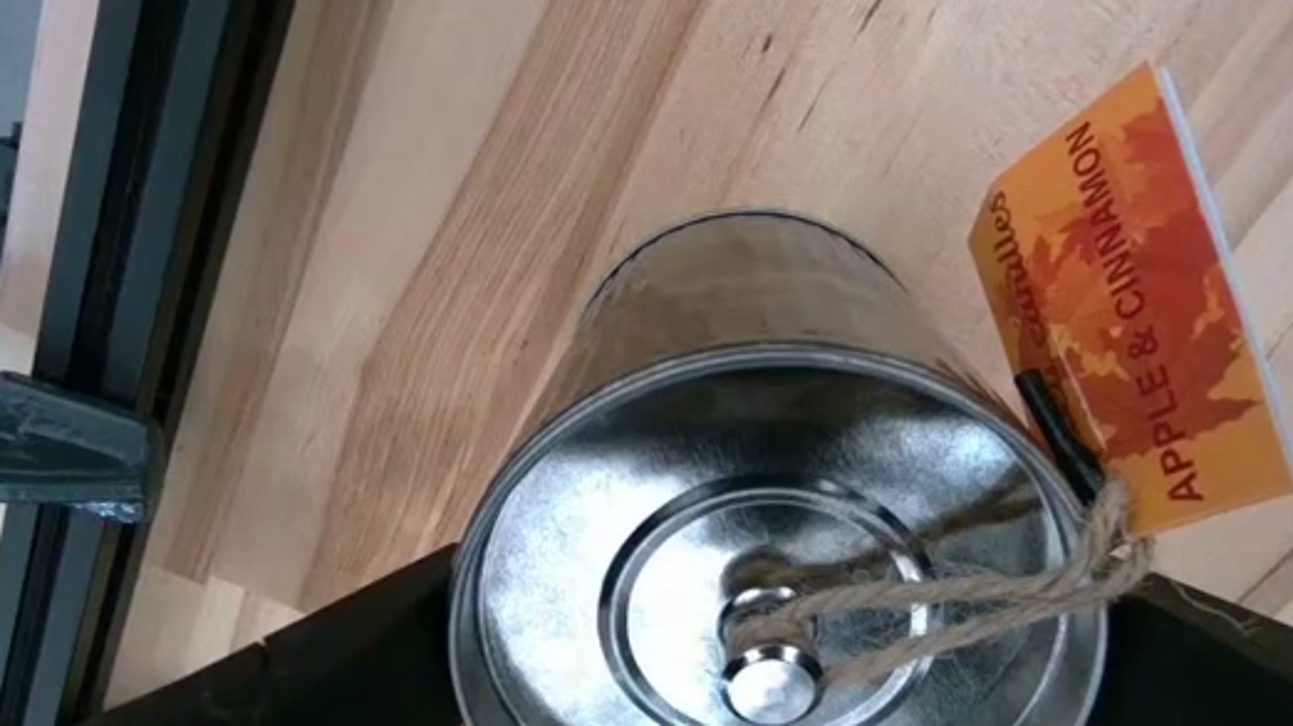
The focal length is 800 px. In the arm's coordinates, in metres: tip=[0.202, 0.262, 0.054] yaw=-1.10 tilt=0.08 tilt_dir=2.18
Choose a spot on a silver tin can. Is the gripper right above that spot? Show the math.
Silver tin can: at (774, 434)
Spot straight below the gripper: (769, 586)
Gap right in the image ≈ -0.001 m
Gap up in the image ≈ 0.027 m
Image right, in the arm's axes = (cos(yaw), sin(yaw)) = (cos(-1.10), sin(-1.10)) = (0.454, -0.891)
Image up, in the arm's axes = (-sin(yaw), cos(yaw)) = (0.891, 0.454)
Move = gap right * image right + gap up * image up = -0.001 * (0.454, -0.891) + 0.027 * (0.891, 0.454) = (0.024, 0.013) m
Goal = tip + move = (0.202, 0.262) + (0.024, 0.013) = (0.226, 0.275) m
Length of the move = sqrt(0.024^2 + 0.013^2) = 0.027 m
Lined up (within 0.02 m)? 0.027 >= 0.02, so no
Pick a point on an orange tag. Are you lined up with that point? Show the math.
Orange tag: at (1160, 318)
Spot straight below the gripper: (769, 586)
Gap right in the image ≈ 0.040 m
Gap up in the image ≈ 0.039 m
Image right, in the arm's axes = (cos(yaw), sin(yaw)) = (cos(-1.10), sin(-1.10)) = (0.454, -0.891)
Image up, in the arm's axes = (-sin(yaw), cos(yaw)) = (0.891, 0.454)
Move = gap right * image right + gap up * image up = 0.040 * (0.454, -0.891) + 0.039 * (0.891, 0.454) = (0.053, -0.018) m
Goal = tip + move = (0.202, 0.262) + (0.053, -0.018) = (0.255, 0.244) m
Length of the move = sqrt(0.053^2 + (-0.018)^2) = 0.056 m
Lined up (within 0.02 m)? 0.056 >= 0.02, so no
